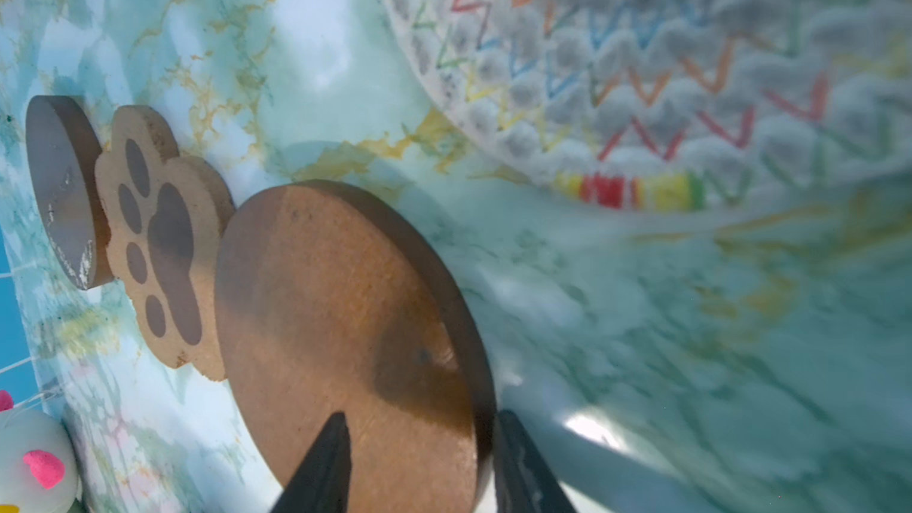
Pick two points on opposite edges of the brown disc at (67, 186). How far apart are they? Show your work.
True size ≈ 10.7 cm
Opposite edges: (59, 96), (76, 287)
Apparent size = √((76 - 59)² + (287 - 96)²) = 192 px
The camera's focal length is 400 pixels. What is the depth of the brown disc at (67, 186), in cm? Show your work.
Distance from the camera = focal length × true size / apparent size = 400 × 10.7 / 192 = 22.3 cm
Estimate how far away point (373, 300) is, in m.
0.101
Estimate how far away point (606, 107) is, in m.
0.066
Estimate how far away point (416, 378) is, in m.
0.097
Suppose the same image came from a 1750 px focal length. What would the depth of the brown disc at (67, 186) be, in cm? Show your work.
Distance from the camera = focal length × true size / apparent size = 1750 × 10.7 / 192 = 97.5 cm
